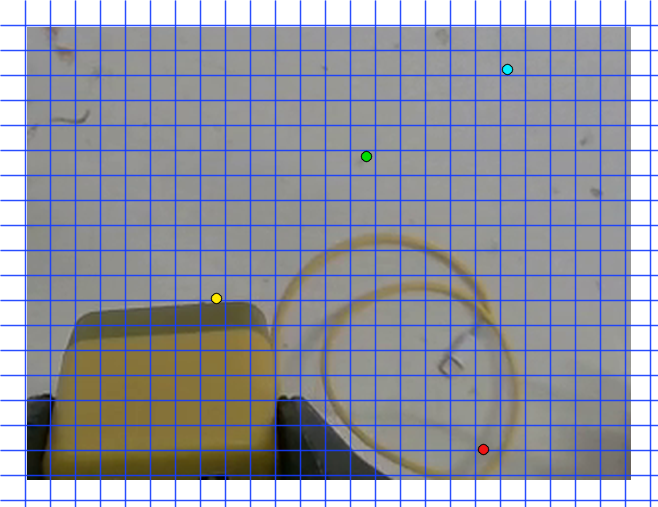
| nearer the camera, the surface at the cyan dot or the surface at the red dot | the surface at the red dot |
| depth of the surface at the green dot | 35.4 cm |
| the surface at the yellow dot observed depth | 30.9 cm |
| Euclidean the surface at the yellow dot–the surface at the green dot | 9.8 cm |
